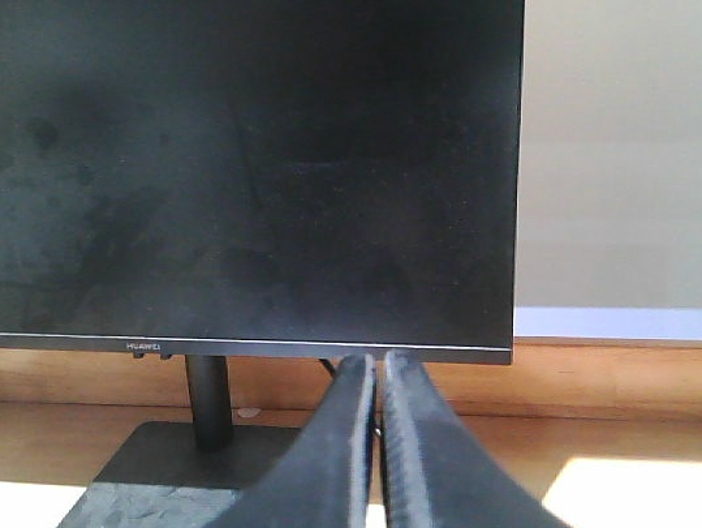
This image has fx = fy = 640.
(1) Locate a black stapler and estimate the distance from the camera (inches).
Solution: I can't tell, because I don't see any black stapler.
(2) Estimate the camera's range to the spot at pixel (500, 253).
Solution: In this image, the depth of the spot at pixel (500, 253) is roughly 16.6 in.
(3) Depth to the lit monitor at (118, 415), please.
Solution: I'd need a view that shows the lit monitor, and this one doesn't.
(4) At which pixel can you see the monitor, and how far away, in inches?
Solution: (240, 144), 17.0 in
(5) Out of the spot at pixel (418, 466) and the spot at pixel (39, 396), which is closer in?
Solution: Between the spot at pixel (418, 466) and the spot at pixel (39, 396), the lens is nearest to the spot at pixel (418, 466).
